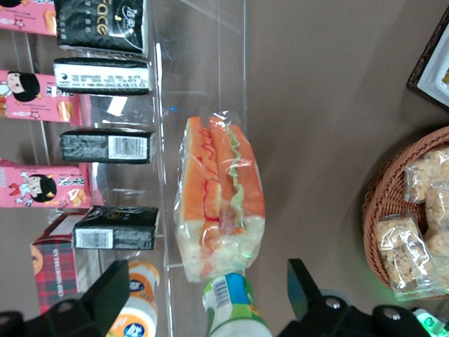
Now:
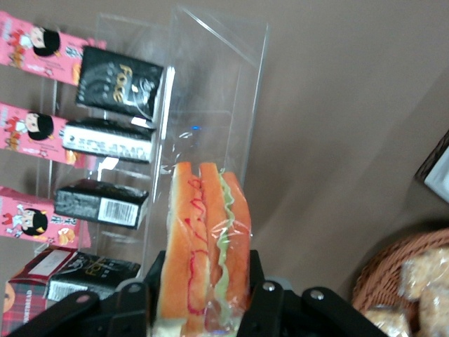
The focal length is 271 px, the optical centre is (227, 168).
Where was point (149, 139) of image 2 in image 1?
[145, 65]
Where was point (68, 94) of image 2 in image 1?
[44, 53]
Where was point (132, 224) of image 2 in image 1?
[144, 157]
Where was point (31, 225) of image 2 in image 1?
[40, 192]
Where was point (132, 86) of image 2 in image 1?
[114, 15]
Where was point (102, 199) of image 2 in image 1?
[109, 137]
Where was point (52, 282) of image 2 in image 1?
[77, 230]
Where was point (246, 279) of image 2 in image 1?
moved
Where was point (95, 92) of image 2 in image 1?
[77, 27]
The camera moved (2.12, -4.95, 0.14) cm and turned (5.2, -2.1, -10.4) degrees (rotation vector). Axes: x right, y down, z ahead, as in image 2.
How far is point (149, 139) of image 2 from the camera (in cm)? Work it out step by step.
In image 1: (145, 65)
Lens distortion: small
With the camera's turn undone = (145, 65) rotated by (-5.2, 2.1, 10.4) degrees = (175, 81)
Parallax in y = 81 - 139 = -58 px
Pixels from centre = 81 - 168 = -87 px
Depth = (focal length * move down - pixels from centre * move ahead) / parallax = (271 * (-4.95) - (-87) * 0.14) / (-58) = (-1341.45 - (-12.18)) / (-58) = -1329.27 / (-58) = 22.9 cm
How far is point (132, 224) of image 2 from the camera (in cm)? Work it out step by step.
In image 1: (144, 157)
Lens distortion: small
With the camera's turn undone = (144, 157) rotated by (-5.2, 2.1, 10.4) degrees = (156, 168)
Parallax in y = 168 - 224 = -56 px
Pixels from centre = 168 - 168 = 0 px
Depth = (focal length * move down - pixels from centre * move ahead) / parallax = (271 * (-4.95) - 0 * 0.14) / (-56) = (-1341.45 - 0) / (-56) = -1341.45 / (-56) = 24.0 cm
